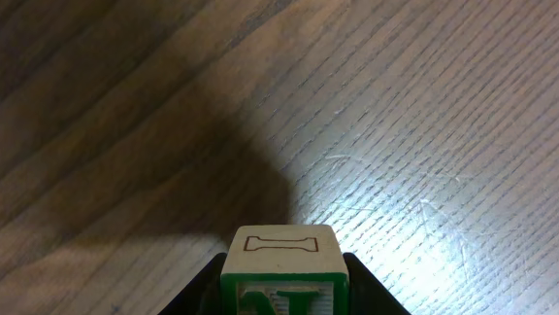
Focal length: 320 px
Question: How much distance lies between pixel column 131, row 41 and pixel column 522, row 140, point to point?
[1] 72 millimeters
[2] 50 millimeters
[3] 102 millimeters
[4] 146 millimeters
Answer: [4]

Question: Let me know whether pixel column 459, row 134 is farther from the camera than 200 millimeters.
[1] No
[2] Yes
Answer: [1]

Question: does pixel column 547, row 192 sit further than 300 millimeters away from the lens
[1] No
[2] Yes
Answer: [1]

